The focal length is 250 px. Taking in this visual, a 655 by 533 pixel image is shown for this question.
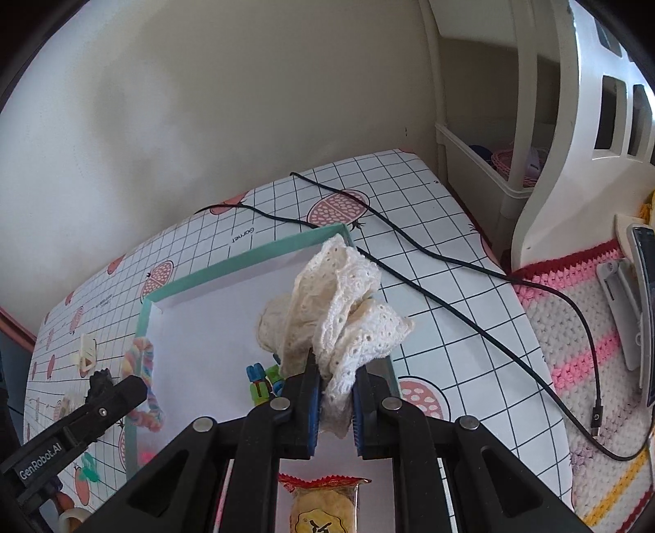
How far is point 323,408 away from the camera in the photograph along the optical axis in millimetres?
96

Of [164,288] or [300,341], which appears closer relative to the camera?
[300,341]

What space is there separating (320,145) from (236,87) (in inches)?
6.69

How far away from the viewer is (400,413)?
0.240 feet

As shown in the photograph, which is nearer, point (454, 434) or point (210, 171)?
point (454, 434)

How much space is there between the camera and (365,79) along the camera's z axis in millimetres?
275

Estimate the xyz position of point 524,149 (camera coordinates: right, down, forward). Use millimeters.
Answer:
(183, -133, 159)

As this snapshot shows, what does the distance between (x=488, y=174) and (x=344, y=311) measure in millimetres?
263

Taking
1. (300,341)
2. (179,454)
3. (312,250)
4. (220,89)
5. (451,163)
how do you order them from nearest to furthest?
(179,454)
(300,341)
(312,250)
(220,89)
(451,163)

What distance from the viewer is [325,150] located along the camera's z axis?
0.37m

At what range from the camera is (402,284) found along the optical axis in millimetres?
192

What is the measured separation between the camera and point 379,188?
10.41 inches

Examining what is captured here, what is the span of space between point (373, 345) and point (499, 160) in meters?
0.35

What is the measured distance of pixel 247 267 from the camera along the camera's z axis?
22.1cm

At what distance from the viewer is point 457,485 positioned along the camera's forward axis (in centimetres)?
5.0

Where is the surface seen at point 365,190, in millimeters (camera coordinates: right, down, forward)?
(37, -112, 268)

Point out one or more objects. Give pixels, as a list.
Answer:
- black cable [450,260]
